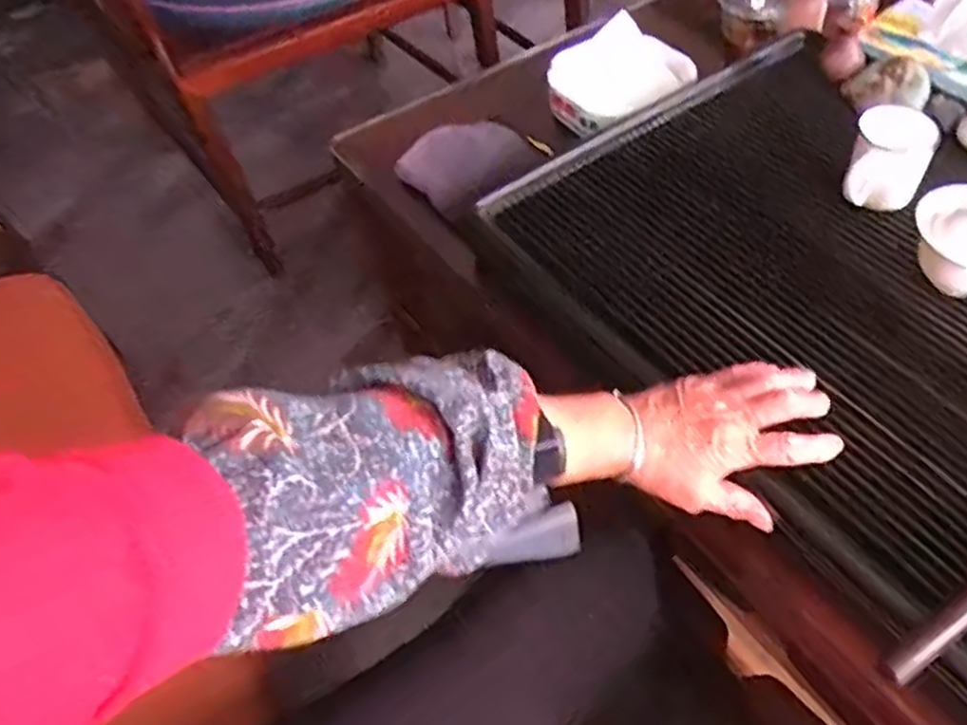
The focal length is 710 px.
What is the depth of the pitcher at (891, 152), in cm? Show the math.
Endpoints: (905, 106), (879, 212)
Real span ≈ 9.4 cm
Span in the image = sqrt((905 - 879)^2 + (212 - 106)^2) = 109 px
Depth = focal length * real span / span in the image = 710 * 9.4 / 109 = 61.2 cm
